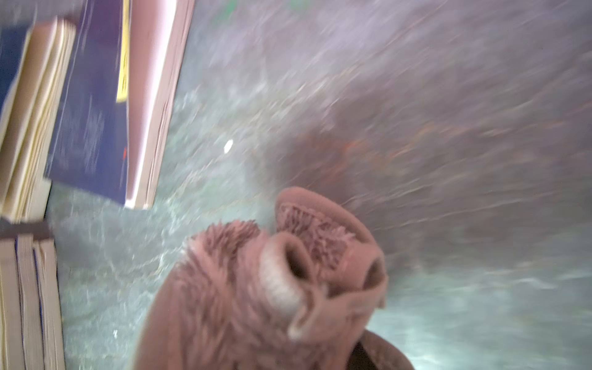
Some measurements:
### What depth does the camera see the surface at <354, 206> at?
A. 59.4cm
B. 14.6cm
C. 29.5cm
B

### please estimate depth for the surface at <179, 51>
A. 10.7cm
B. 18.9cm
B

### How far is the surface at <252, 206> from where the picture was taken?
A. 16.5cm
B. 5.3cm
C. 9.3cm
A

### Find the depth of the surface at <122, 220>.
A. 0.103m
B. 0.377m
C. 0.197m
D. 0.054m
C

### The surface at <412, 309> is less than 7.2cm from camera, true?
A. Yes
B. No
B

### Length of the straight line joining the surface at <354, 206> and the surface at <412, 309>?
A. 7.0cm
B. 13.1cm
A

